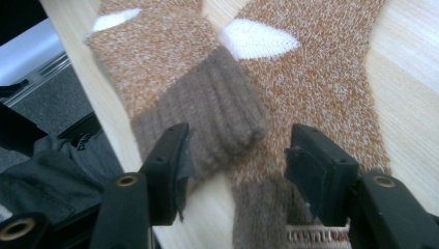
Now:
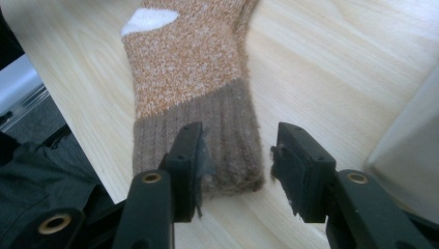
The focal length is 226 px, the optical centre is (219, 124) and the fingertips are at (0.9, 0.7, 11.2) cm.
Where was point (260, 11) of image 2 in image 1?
[384, 27]
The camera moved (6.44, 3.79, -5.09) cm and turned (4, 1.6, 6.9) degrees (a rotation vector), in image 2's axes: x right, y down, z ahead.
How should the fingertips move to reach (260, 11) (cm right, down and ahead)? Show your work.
Match in image 1: (384, 27)
Lens distortion: small
Without the rotation = (384, 27) rotated by (-4, -1.6, -6.9) degrees = (359, 29)
Parallax in x = 359 − 260 = 99 px
Pixels from centre = 359 − 219 = 140 px
Depth = (focal length × move right − pixels from centre × move ahead) / parallax = (226 × 6.44 − 140 × (-5.09)) / 99 = (1455.44 − (-712.6)) / 99 = 2168.04 / 99 = 21.9 cm
Right of the camera = (x − centre x) × depth / focal length = (260 − 219) × 21.9 / 226 = 4.0 cm
Down from the camera = (y − centre y) × depth / focal length = (11 − 124) × 21.9 / 226 = -10.9 cm
Offset = (right, down, depth) − fingertips = (4.0, -10.9, 21.9) − (0.9, 0.7, 11.2) = (3.1, -11.6, 10.7) cm
Would closing now pinch that exact spot? no
